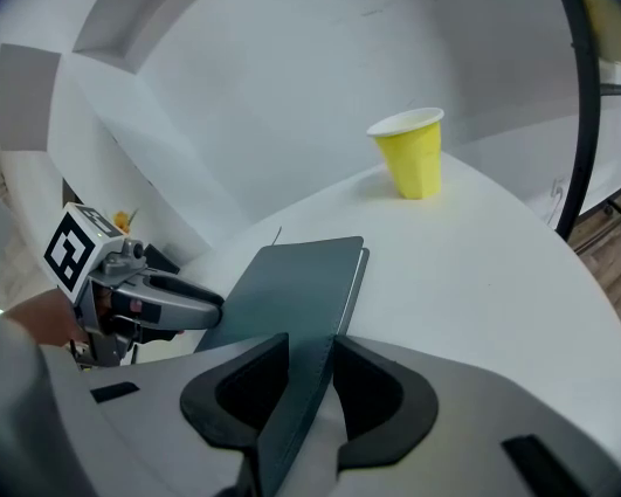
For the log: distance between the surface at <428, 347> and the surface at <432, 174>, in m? 0.146 metres
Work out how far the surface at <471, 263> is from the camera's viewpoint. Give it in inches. 3.7 inches
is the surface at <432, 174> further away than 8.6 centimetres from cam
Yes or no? yes
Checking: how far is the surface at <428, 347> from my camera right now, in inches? 3.2 inches
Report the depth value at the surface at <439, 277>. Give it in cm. 10.4 centimetres
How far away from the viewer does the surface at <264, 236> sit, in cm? 29.2 centimetres
